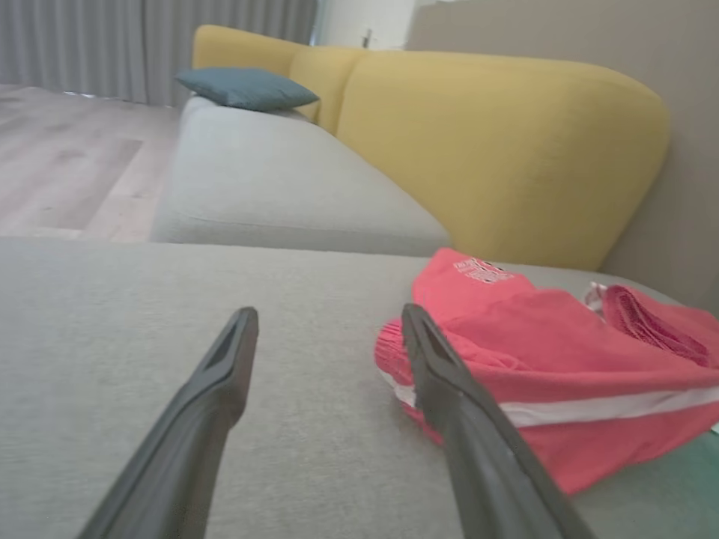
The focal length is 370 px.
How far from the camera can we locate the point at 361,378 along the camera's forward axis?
265mm

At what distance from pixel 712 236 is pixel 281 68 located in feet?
8.43

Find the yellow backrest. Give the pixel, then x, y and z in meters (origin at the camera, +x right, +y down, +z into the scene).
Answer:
(499, 149), at (0.265, -0.228, 0.729)

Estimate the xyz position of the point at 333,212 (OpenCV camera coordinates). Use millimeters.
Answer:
(-48, -102, 666)

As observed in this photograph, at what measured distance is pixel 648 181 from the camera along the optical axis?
737 mm

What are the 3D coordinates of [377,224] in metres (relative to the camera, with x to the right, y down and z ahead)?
(0.031, -0.082, 0.693)

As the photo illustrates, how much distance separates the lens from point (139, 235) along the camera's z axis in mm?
1106

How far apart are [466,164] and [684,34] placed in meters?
0.47

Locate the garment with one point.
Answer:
(559, 352)

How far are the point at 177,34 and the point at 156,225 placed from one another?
329.1 cm

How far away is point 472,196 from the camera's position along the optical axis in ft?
2.57

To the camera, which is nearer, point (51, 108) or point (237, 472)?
point (237, 472)

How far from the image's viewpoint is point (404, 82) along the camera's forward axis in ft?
3.60

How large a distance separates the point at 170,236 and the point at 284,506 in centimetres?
49.6

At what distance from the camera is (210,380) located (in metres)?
0.07

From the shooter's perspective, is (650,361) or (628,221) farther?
(628,221)

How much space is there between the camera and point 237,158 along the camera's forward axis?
78.0cm

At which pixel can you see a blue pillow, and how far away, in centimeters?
(244, 88), 150.3 centimeters

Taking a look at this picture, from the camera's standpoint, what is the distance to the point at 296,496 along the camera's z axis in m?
0.18

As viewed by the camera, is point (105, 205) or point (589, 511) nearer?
point (589, 511)
